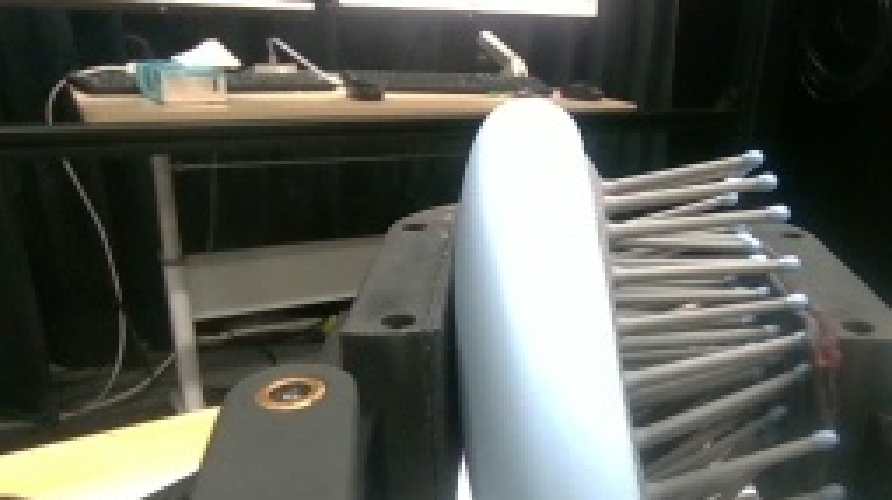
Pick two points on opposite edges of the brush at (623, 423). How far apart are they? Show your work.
Physical size ≈ 4.1 cm
Edges: (466, 434), (808, 411)
Size in pixels = sqrt((808 - 466)^2 + (434 - 411)^2) = 343 px
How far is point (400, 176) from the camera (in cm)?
187.3
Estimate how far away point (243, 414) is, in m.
0.075
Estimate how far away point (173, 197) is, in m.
1.507
